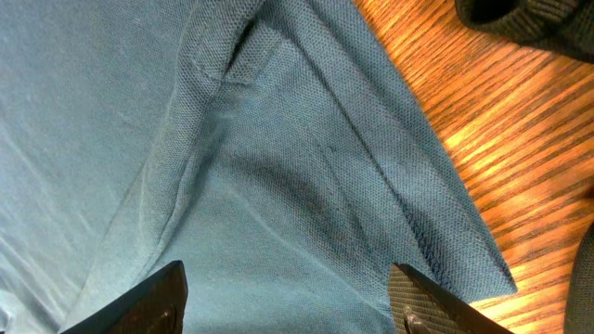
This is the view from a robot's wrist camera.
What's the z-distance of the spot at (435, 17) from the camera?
95 mm
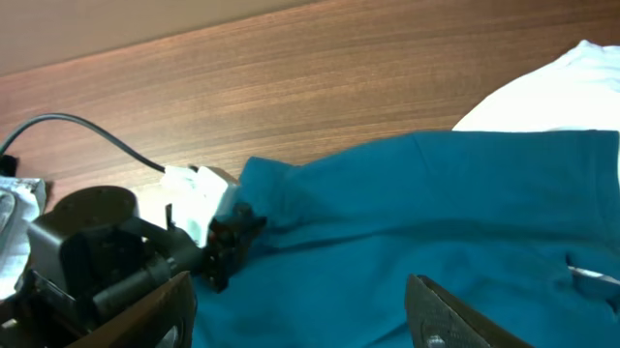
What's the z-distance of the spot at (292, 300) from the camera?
379 mm
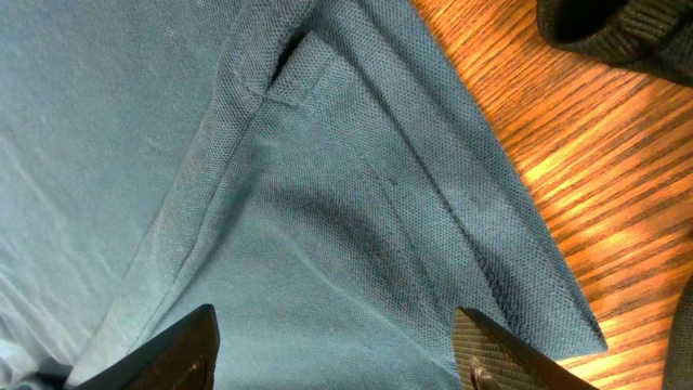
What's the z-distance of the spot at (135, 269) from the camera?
222 mm
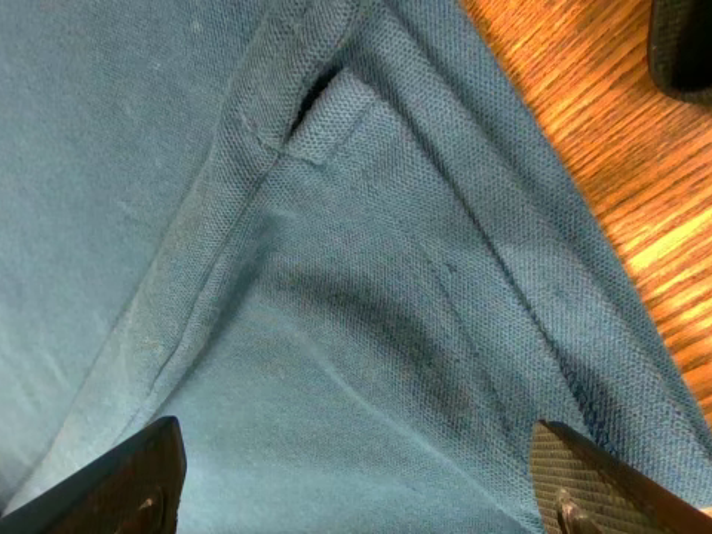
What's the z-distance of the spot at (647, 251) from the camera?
110 mm
